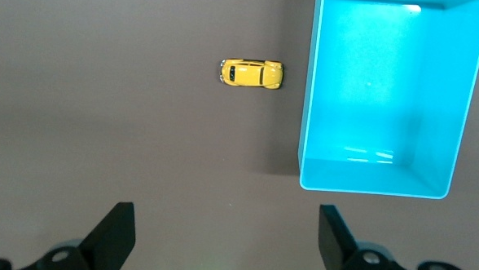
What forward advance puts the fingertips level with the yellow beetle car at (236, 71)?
37.7cm
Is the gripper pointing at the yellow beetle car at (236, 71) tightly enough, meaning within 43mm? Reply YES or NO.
NO
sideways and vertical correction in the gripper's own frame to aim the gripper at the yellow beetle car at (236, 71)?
left by 0.9cm and up by 5.9cm
